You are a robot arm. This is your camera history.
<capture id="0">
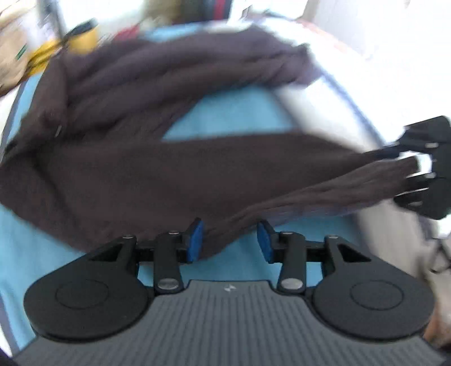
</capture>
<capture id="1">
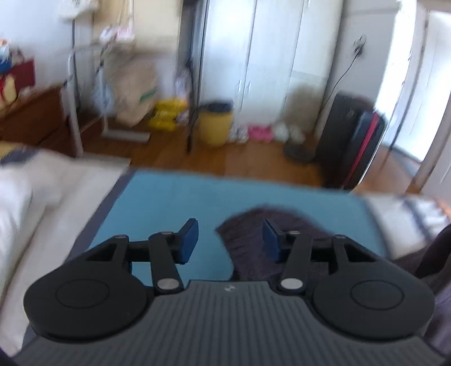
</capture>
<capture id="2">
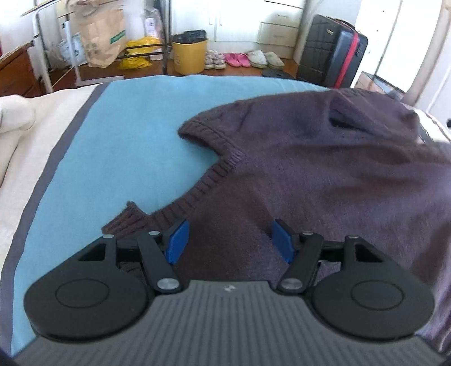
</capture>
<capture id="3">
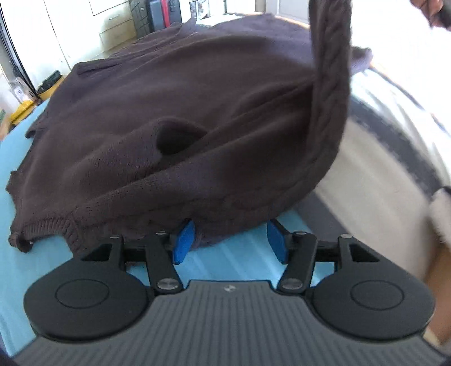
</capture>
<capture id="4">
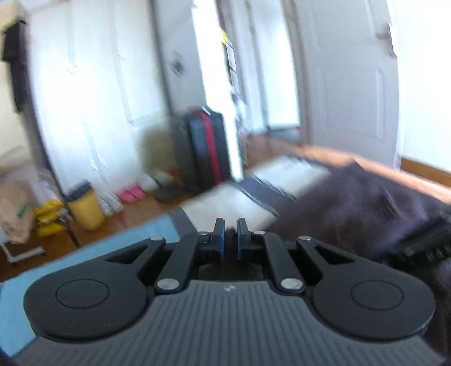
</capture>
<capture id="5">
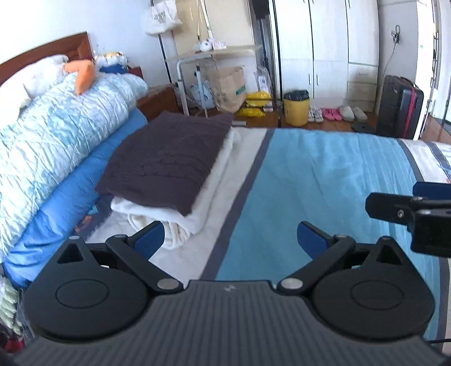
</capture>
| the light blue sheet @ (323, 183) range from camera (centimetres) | 49.7 |
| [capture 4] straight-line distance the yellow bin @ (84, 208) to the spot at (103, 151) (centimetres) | 52.1 |
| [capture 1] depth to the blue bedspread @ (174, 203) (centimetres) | 31.8 |
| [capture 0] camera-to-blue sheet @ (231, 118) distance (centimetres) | 27.6 |
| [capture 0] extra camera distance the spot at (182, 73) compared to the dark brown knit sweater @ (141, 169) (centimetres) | 6.6 |
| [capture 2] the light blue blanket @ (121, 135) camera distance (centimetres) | 21.5 |
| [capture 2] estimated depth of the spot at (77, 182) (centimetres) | 17.4 |
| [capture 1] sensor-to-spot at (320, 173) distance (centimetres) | 122.9 |
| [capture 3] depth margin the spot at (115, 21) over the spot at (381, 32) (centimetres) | 29.8 |
